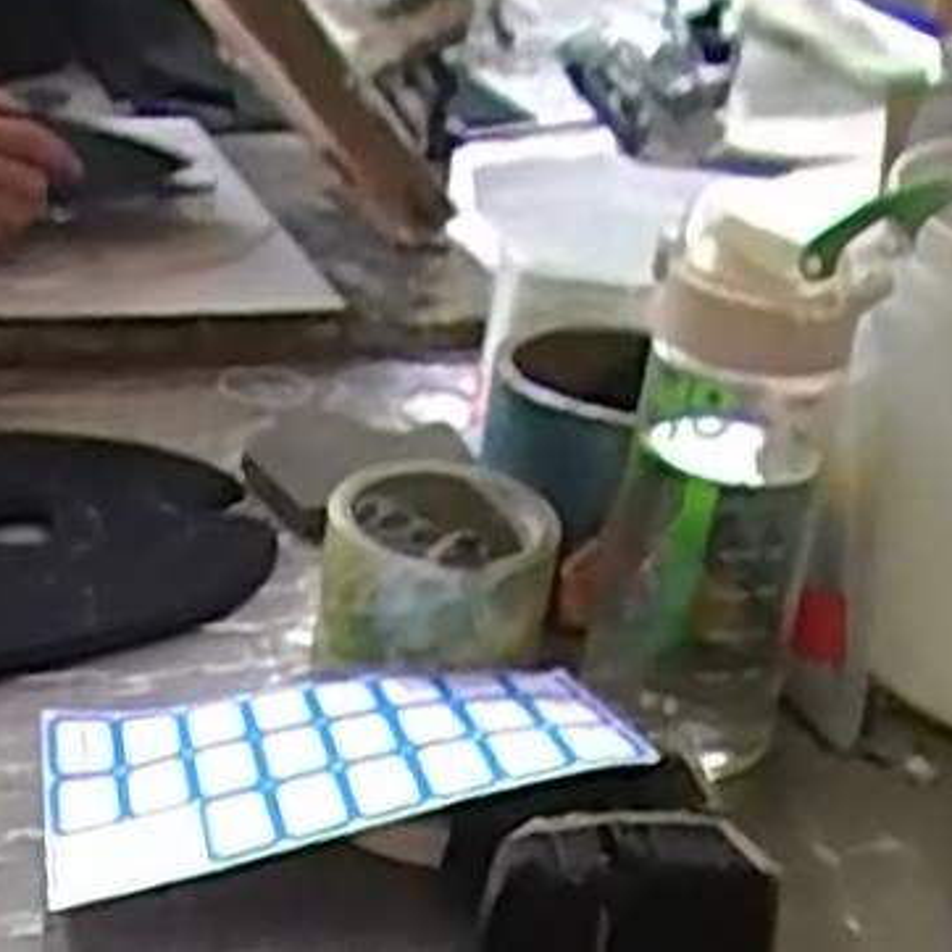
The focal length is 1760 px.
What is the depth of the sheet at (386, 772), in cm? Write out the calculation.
Edge pixels: (45, 893), (652, 744)
True span ≈ 22.0 cm
Span in the image = √((652 − 45)² + (893 − 744)²) = 625 px
Depth = focal length × true span / span in the image = 1760 × 22.0 / 625 = 62.0 cm
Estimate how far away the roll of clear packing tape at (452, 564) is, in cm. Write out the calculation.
Edge pixels: (320, 563), (558, 563)
True span ≈ 9.8 cm
Span in the image = 558 − 320 = 238 px
Depth = focal length × true span / span in the image = 1760 × 9.8 / 238 = 72.5 cm
